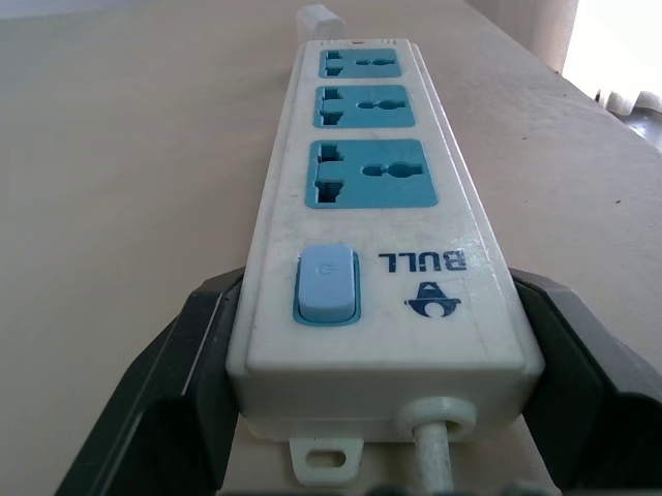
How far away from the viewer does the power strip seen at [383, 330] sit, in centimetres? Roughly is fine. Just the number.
7
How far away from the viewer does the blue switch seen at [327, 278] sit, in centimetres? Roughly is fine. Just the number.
8
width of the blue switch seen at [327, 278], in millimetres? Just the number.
11
